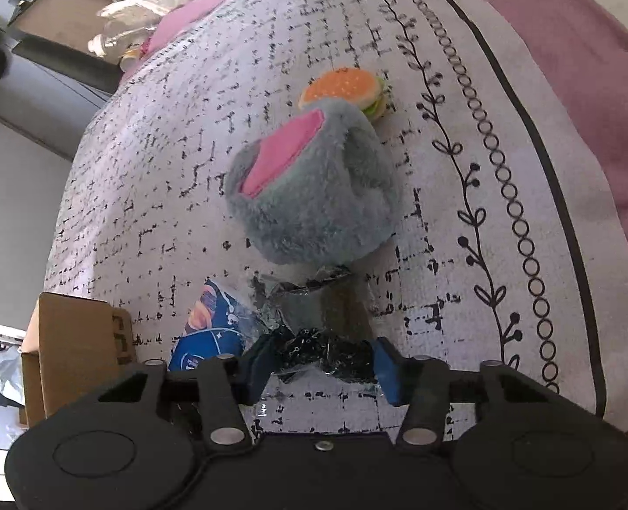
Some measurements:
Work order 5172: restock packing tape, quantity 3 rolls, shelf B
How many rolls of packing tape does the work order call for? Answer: The work order calls for 3 rolls of packing tape.
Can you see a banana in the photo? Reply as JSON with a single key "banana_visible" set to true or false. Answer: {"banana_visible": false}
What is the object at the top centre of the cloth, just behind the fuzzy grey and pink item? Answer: It is a toy burger.
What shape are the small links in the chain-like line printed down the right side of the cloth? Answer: The links are round, like small circles.
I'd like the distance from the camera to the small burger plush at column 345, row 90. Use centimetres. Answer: The small burger plush at column 345, row 90 sits about 18.7 cm away.
